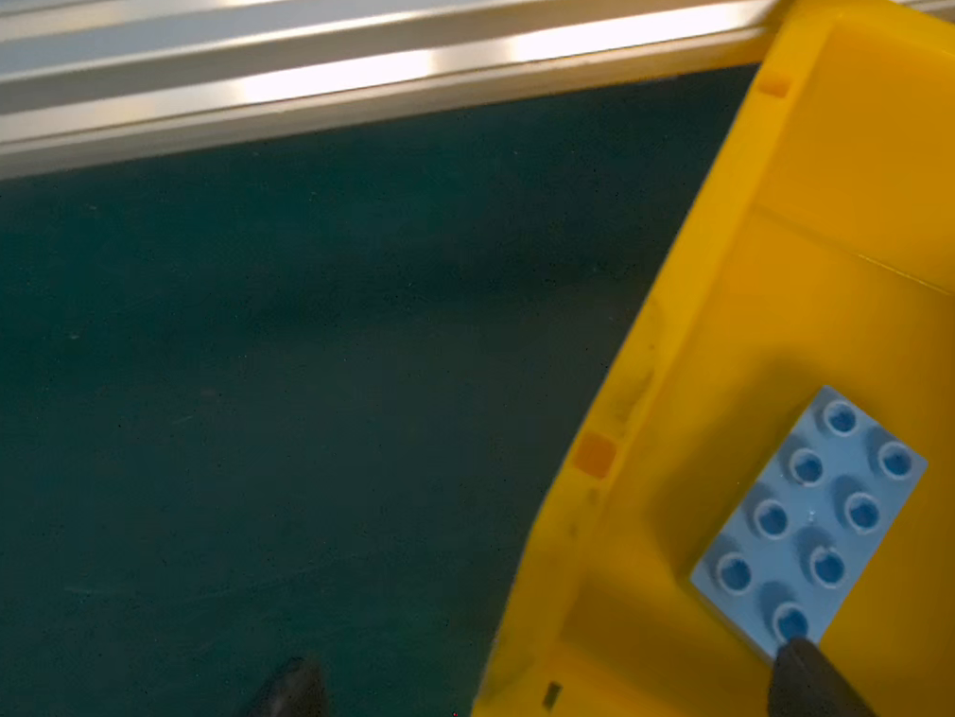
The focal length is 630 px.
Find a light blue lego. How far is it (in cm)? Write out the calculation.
Location: (810, 518)
Edge pixels: (740, 628), (880, 427)
Span in pixels = sqrt((880 - 740)^2 + (628 - 427)^2) = 245 px
Physical span: about 6.0 cm
Distance from the camera = focal length * physical span / span in pixels = 630 * 6.0 / 245 = 15.4 cm
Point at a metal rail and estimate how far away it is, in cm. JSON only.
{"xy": [524, 13], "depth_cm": 16.8}
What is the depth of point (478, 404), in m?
0.198
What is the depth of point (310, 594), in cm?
17.9
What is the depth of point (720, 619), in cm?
16.0
